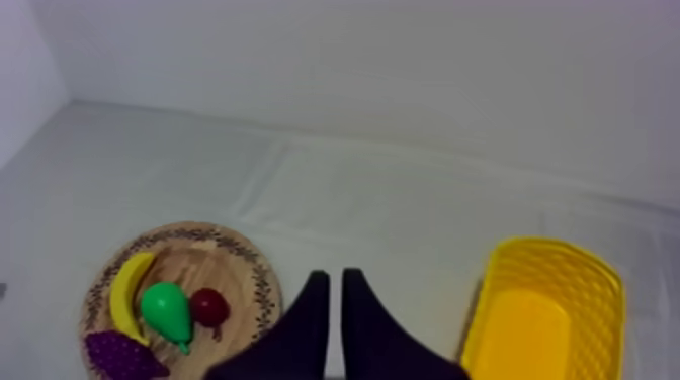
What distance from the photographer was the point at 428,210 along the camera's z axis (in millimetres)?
576

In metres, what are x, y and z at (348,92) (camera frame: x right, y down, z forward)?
(-0.005, -0.162, 0.628)

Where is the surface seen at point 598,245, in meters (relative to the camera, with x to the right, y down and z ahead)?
(0.385, 0.083, 0.522)

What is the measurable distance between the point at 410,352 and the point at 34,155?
3.237 feet

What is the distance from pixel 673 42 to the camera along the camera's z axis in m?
0.389

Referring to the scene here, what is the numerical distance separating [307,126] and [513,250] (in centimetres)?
42.3

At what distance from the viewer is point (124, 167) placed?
657 mm

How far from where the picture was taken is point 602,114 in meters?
0.510

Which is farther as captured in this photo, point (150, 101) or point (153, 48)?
point (150, 101)

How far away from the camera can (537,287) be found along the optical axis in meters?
0.468

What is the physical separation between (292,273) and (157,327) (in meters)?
0.194

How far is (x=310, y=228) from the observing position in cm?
55.9

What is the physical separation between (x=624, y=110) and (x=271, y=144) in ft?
1.951

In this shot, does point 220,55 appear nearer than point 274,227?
No

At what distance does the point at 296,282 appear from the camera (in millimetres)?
502

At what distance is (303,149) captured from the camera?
670mm

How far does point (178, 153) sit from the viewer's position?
67.4cm

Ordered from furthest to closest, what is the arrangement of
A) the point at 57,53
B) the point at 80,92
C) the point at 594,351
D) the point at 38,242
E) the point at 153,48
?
the point at 80,92 > the point at 57,53 > the point at 153,48 > the point at 38,242 > the point at 594,351

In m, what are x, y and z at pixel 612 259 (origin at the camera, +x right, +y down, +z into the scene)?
(0.403, 0.104, 0.504)

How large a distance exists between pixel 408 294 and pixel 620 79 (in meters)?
0.437

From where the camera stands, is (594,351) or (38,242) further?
(38,242)

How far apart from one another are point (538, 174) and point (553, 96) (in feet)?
0.485

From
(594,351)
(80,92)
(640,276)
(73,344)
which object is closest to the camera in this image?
(594,351)
